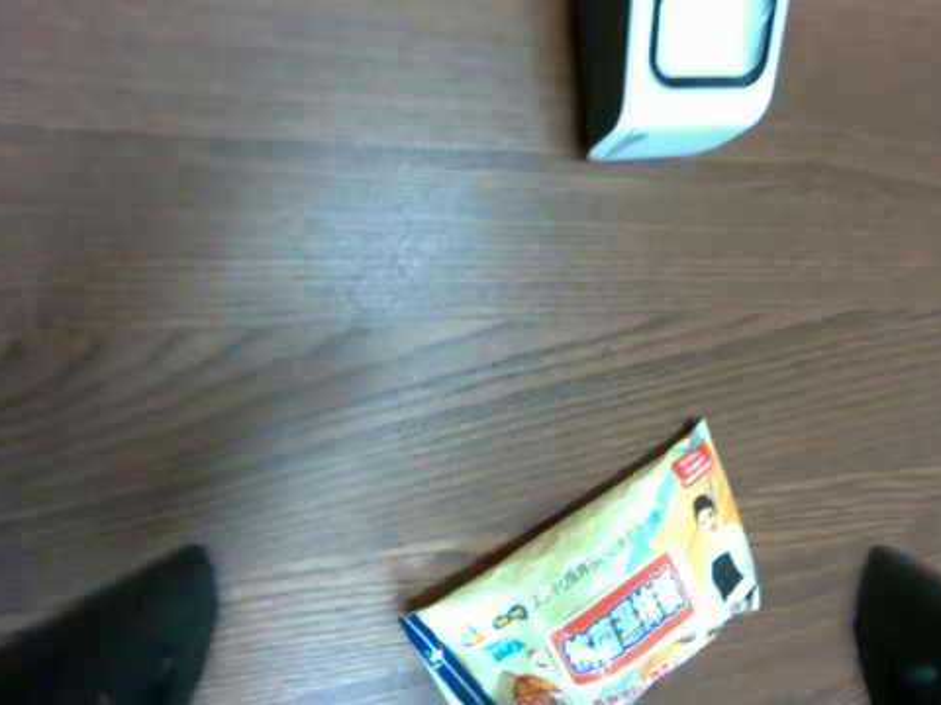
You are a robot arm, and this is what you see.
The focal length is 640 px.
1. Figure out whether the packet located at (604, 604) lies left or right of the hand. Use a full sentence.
Compared with the jaws, the packet located at (604, 604) is off to the right.
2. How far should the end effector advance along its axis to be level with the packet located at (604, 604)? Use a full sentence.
The axial distance from the jaws to the packet located at (604, 604) is 187 mm.
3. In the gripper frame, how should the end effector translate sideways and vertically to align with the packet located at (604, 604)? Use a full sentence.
The sideways and vertical offset from the gripper's axis to the packet located at (604, 604) is 45 mm to the right and 210 mm down.
